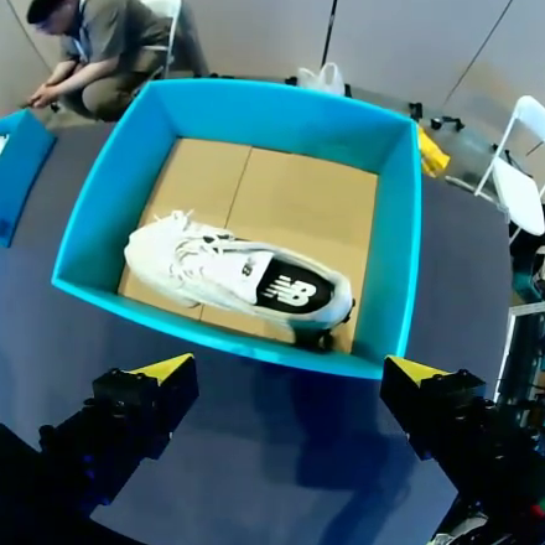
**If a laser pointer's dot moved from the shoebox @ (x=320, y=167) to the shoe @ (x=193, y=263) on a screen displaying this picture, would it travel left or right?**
left

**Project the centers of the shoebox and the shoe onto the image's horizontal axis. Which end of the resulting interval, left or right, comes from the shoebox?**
right

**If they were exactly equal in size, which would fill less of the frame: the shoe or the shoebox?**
the shoebox

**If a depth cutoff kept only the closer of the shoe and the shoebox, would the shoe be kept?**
yes

